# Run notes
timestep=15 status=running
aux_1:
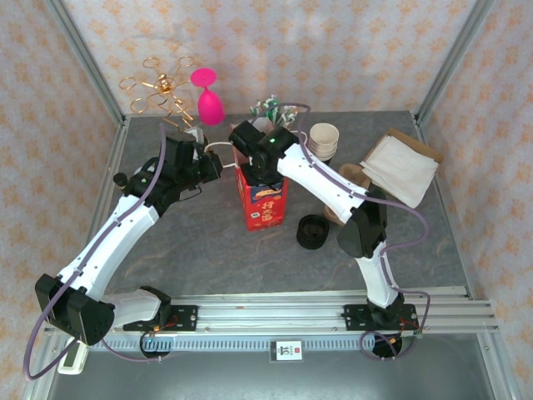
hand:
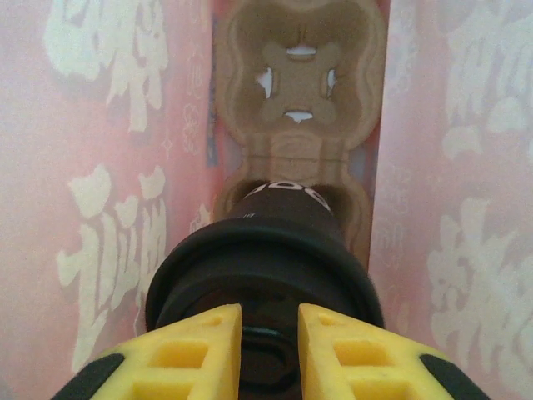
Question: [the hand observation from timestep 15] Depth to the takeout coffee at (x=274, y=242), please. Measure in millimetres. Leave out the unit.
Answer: 107

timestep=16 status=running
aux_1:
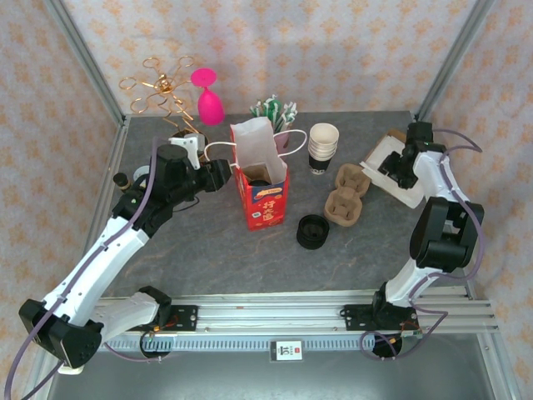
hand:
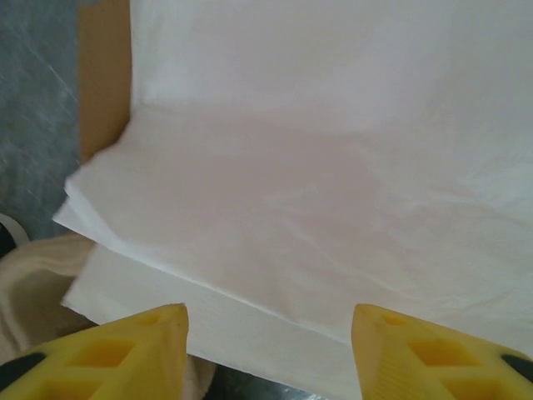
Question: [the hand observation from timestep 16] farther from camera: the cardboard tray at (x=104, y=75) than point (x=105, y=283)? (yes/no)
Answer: Yes

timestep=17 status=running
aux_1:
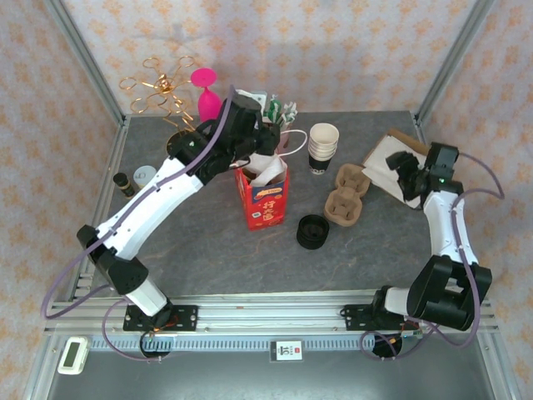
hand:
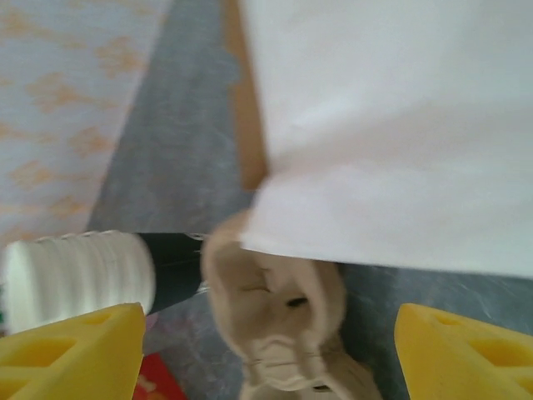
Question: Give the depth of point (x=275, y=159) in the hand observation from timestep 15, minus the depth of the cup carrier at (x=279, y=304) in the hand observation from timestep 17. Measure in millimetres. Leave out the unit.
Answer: -64

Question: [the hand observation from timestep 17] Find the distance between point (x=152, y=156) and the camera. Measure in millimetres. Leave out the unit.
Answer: 444

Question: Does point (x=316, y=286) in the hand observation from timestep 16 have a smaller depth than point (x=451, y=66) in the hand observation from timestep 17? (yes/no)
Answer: Yes

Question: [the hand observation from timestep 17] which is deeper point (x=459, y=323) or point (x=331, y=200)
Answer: point (x=331, y=200)

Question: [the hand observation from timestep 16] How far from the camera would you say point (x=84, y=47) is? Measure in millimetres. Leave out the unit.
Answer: 150

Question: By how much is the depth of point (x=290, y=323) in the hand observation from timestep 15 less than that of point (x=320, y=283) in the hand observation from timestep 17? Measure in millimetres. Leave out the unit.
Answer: 109

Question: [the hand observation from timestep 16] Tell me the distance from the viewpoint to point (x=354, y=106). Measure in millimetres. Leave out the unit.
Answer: 146

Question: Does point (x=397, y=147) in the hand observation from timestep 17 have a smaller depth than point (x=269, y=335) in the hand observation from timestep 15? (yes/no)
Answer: No

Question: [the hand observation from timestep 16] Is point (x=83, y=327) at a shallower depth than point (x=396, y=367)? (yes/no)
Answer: No

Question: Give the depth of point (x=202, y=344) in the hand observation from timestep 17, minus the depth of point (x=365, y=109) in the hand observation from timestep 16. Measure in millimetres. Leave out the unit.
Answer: 237

